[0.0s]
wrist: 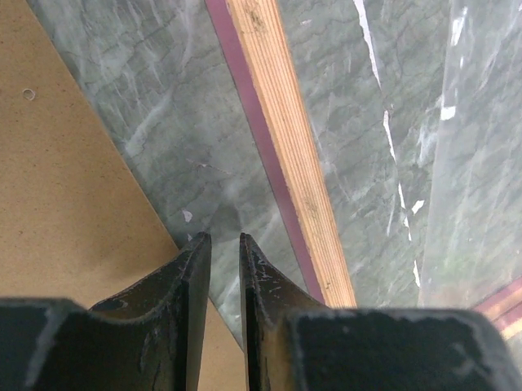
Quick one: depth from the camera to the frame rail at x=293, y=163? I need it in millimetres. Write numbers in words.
One hundred thirty-two millimetres.

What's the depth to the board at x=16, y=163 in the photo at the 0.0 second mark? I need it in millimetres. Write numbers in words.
One hundred seven millimetres.

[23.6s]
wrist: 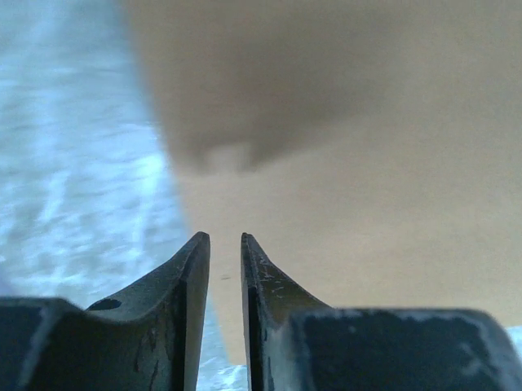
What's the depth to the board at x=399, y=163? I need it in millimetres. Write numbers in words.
One hundred eighty-two millimetres.

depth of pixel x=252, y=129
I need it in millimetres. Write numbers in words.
One hundred sixty-four millimetres.

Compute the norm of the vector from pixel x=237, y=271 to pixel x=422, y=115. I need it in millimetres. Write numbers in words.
One hundred thirty-three millimetres.

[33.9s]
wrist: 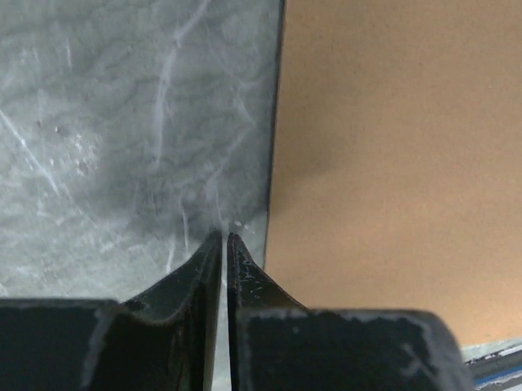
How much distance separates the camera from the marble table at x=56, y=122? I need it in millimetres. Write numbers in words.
One hundred one millimetres.

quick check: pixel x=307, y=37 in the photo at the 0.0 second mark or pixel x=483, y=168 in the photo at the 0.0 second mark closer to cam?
Pixel x=307, y=37 in the photo at the 0.0 second mark.

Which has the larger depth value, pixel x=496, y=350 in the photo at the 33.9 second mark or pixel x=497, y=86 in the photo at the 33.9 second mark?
Pixel x=496, y=350 in the photo at the 33.9 second mark.

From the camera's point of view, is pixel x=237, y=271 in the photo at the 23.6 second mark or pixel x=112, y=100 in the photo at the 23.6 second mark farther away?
Pixel x=237, y=271 in the photo at the 23.6 second mark.

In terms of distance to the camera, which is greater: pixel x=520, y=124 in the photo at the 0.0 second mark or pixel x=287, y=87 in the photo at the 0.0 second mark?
Pixel x=520, y=124 in the photo at the 0.0 second mark.

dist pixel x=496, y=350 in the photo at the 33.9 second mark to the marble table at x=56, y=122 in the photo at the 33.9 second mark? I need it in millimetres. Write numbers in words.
Four hundred twelve millimetres.

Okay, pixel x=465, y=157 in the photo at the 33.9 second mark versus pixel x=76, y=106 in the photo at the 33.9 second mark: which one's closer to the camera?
Pixel x=76, y=106 in the photo at the 33.9 second mark.

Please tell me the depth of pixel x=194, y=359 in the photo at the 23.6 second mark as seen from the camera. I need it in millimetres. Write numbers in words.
One hundred fifteen millimetres.

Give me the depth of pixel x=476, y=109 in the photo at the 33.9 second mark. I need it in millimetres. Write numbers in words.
One hundred thirty-seven millimetres.

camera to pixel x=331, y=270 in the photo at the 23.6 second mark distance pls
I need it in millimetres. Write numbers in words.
Two hundred twenty-four millimetres.

